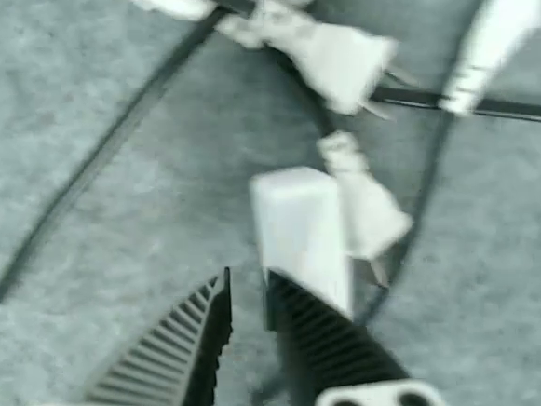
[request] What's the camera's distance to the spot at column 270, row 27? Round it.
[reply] 13 cm
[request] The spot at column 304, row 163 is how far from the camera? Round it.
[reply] 14 cm
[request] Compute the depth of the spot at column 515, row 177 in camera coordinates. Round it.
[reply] 15 cm
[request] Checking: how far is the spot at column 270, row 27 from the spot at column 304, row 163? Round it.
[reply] 4 cm
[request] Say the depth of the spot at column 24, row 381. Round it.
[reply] 16 cm
